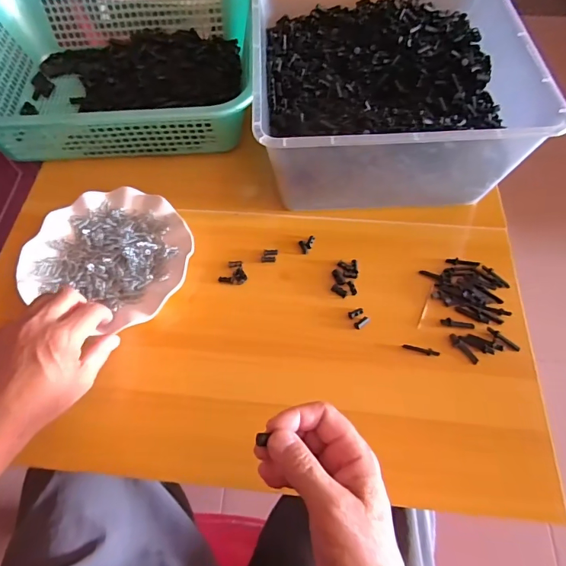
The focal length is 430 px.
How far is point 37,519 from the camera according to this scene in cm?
43.3

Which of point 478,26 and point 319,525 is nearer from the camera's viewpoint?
point 319,525

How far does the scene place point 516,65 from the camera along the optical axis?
45.6 centimetres

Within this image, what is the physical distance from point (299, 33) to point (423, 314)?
0.385 m

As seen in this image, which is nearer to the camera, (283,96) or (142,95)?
(283,96)

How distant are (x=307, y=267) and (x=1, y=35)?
0.552 meters

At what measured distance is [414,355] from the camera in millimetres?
447

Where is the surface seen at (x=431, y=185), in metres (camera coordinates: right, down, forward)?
(0.167, -0.111, 0.478)

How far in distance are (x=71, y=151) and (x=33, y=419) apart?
0.349 meters

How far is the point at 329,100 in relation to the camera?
19.89 inches

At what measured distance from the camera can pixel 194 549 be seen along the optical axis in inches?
18.40

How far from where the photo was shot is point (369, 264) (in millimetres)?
484

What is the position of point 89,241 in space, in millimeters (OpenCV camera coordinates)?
(-227, -50, 489)

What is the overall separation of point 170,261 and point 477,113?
1.289 ft

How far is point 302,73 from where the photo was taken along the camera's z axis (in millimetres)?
511

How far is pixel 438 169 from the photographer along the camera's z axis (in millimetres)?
446

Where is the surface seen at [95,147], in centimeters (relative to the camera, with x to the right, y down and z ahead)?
(-24.3, -17.6, 53.4)

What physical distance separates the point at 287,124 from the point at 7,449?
406mm

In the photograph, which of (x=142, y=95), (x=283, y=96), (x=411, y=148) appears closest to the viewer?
(x=411, y=148)

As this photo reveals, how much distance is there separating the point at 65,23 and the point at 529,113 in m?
0.661

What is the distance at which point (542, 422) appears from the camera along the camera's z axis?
1.357 feet

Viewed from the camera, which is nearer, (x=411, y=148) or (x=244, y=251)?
(x=411, y=148)

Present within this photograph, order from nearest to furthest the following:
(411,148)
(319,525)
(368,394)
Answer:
(319,525) < (411,148) < (368,394)
